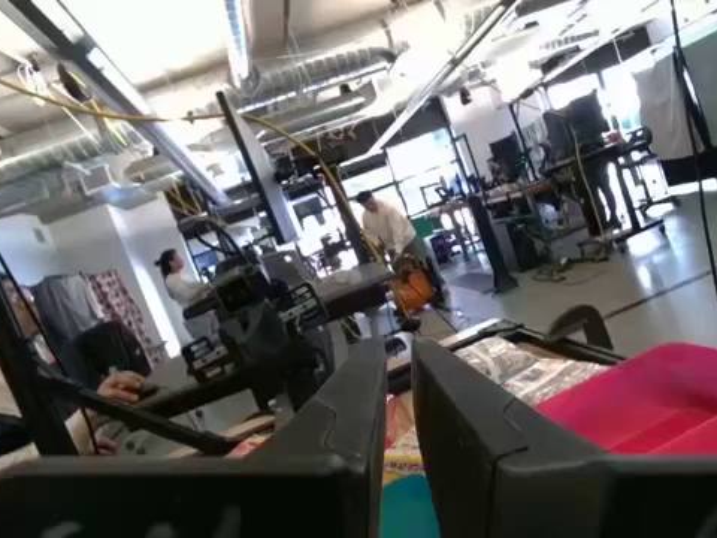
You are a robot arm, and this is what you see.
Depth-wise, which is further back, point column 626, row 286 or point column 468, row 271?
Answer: point column 468, row 271
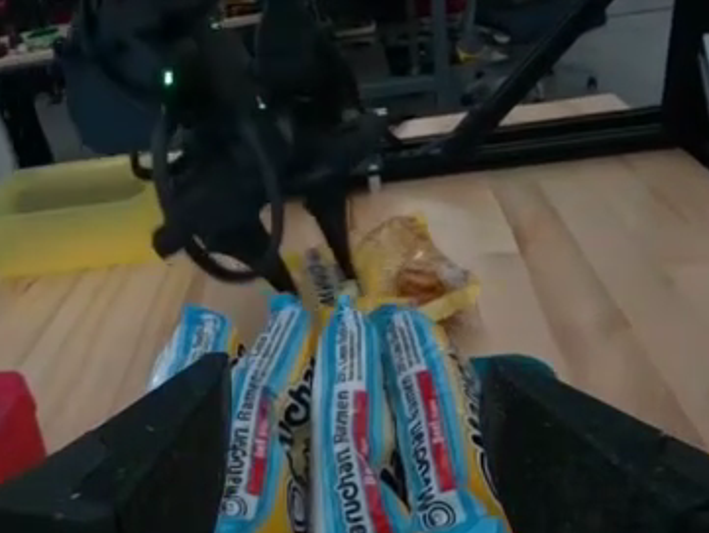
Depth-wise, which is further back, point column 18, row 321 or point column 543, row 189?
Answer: point column 543, row 189
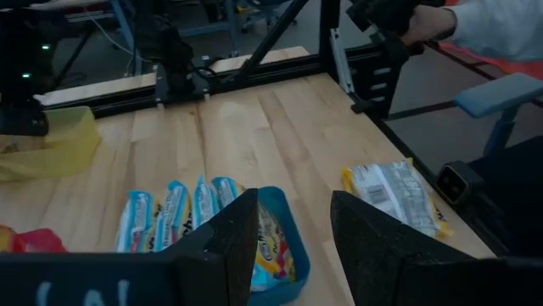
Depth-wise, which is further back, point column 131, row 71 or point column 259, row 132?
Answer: point column 131, row 71
